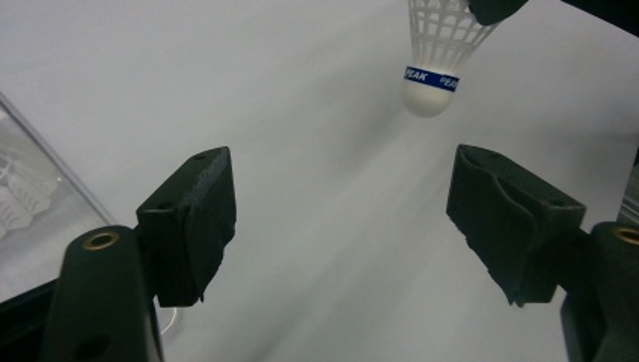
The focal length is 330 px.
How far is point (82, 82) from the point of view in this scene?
0.239 m

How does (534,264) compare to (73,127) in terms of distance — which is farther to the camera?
(73,127)

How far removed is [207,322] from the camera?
0.521 feet

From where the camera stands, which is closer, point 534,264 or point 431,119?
point 534,264

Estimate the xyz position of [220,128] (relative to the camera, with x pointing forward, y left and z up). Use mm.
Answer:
(230, 70, 37)

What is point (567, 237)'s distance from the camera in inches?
2.56

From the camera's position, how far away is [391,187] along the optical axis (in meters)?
0.220

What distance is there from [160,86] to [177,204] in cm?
20.8

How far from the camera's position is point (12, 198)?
17.6 cm

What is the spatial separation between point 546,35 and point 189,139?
40.8 cm

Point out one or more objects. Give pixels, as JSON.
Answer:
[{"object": "blue band", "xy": [431, 79]}]

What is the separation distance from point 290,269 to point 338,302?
3.1 cm

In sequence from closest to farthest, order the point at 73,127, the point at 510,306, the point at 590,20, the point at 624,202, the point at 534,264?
the point at 534,264
the point at 510,306
the point at 73,127
the point at 624,202
the point at 590,20

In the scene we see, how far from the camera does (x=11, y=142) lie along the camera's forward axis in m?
0.201

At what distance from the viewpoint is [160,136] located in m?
0.219

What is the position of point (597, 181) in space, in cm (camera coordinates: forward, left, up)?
(24.7, -21.2, 0.0)

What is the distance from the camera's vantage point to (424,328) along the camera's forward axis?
6.72 inches

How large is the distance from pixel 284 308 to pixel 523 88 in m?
0.295
